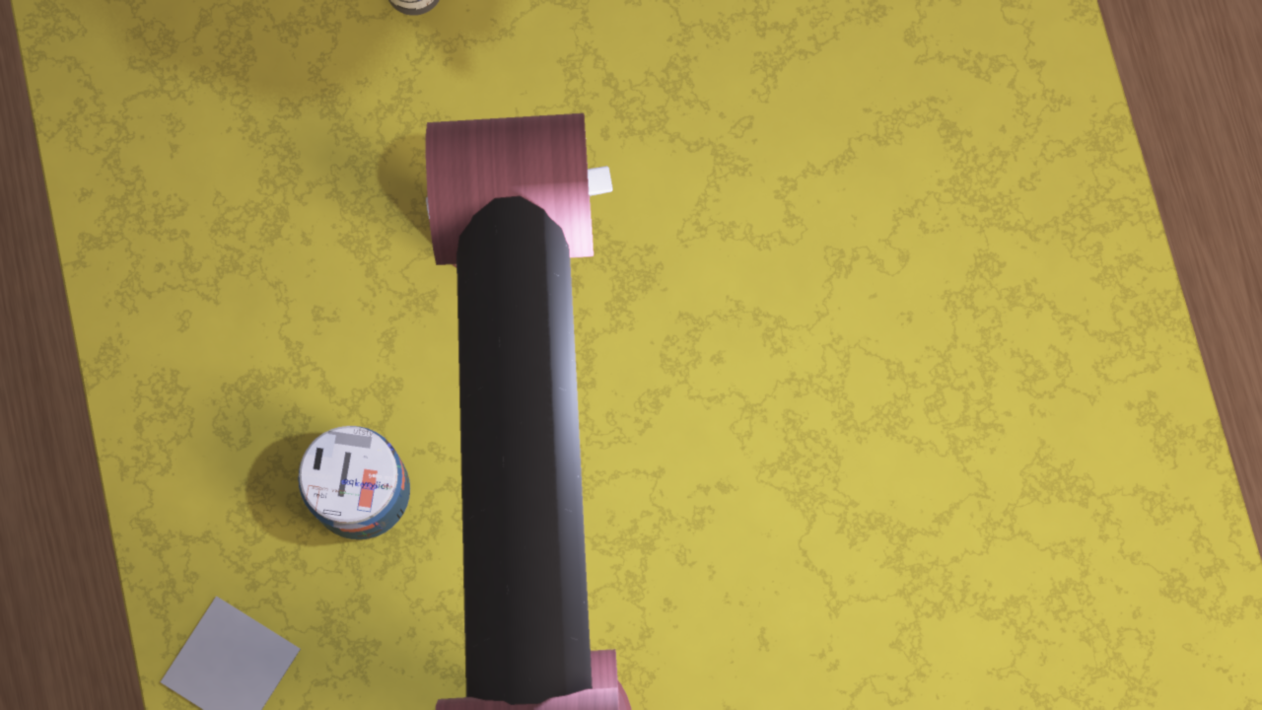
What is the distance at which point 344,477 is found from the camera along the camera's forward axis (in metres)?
1.86

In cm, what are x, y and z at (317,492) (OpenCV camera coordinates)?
(-25.5, 11.2, 185.9)

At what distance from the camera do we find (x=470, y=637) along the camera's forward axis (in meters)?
1.26

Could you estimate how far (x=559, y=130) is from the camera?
1404 millimetres

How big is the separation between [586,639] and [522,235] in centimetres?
25.7

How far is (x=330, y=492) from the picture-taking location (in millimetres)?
1859

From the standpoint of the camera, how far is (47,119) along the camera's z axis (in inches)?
79.65

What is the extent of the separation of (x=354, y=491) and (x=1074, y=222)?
0.67m

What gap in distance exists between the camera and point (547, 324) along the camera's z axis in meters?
1.35

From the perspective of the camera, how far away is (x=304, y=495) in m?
1.86

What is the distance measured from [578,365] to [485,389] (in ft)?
2.13

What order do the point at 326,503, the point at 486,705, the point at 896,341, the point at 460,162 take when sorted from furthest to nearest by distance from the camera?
the point at 896,341
the point at 326,503
the point at 460,162
the point at 486,705

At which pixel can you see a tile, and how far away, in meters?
(230, 662), 1.920 meters

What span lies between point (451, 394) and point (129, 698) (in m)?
0.84

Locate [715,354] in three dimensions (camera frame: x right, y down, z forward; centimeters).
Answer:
(7.3, 0.0, 197.9)

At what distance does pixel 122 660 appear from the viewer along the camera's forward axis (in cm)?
261.5

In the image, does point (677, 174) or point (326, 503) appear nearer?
point (326, 503)

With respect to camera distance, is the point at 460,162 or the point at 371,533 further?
the point at 371,533
